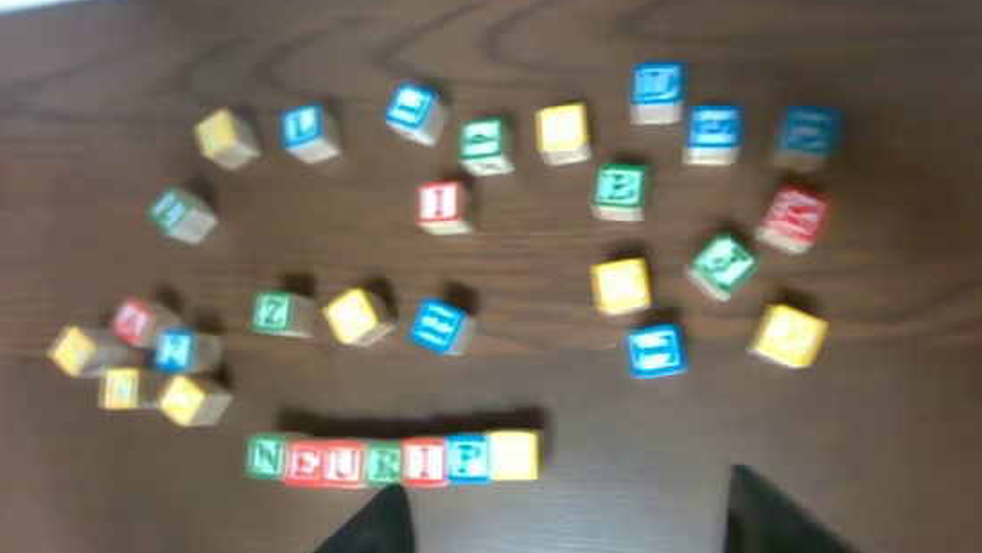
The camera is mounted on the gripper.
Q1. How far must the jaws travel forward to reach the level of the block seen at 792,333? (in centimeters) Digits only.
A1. 24.8

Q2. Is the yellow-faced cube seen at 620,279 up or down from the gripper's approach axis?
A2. down

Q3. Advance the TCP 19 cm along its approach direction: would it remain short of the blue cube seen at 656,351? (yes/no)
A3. Yes

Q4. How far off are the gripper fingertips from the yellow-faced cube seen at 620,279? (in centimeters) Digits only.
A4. 29.6

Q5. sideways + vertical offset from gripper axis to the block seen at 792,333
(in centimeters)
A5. right 14.6 and down 8.9

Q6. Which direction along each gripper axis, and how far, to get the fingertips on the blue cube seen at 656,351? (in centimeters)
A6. right 6.4, down 10.6 and forward 25.6

